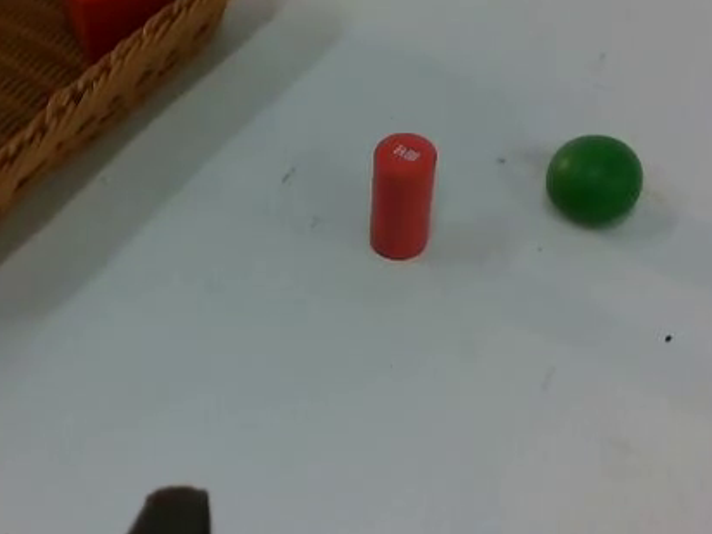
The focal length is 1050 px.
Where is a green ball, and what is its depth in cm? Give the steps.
Position in the image: (595, 175)
Edge pixels: (552, 159), (635, 200)
Size in pixels = √((635 − 552)² + (200 − 159)²) = 93 px
True size ≈ 4.4 cm
Depth = focal length × true size / size in pixels = 1050 × 4.4 / 93 = 49.7 cm
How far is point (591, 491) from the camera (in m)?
0.432
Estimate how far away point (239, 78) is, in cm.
62.1
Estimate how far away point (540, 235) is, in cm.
52.7
